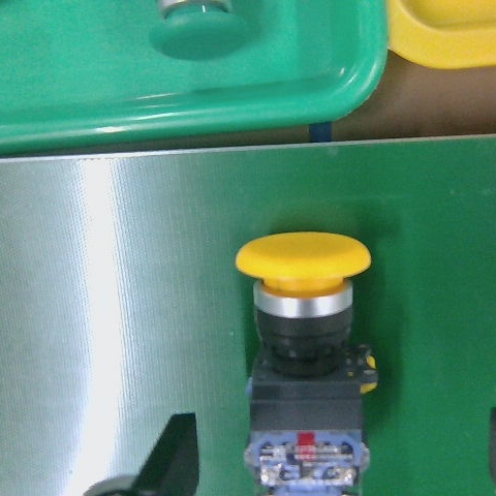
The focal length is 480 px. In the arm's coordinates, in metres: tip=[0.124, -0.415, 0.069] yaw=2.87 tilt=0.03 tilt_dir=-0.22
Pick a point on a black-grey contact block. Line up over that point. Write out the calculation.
Black-grey contact block: at (305, 404)
Where the gripper would land: (341, 424)
Gap right in the image: about -0.011 m
Gap up in the image: about 0.014 m
Image right, in the arm's axes = (cos(yaw), sin(yaw)) = (cos(2.87), sin(2.87)) = (-0.963, 0.268)
Image up, in the arm's axes = (-sin(yaw), cos(yaw)) = (-0.268, -0.963)
Move = gap right * image right + gap up * image up = -0.011 * (-0.963, 0.268) + 0.014 * (-0.268, -0.963) = (0.007, -0.016) m
Goal = tip + move = (0.124, -0.415) + (0.007, -0.016) = (0.131, -0.431) m
Length of the move = sqrt(0.007^2 + (-0.016)^2) = 0.017 m
Lined up before the move (within 0.02 m)? 0.017 < 0.02, so yes
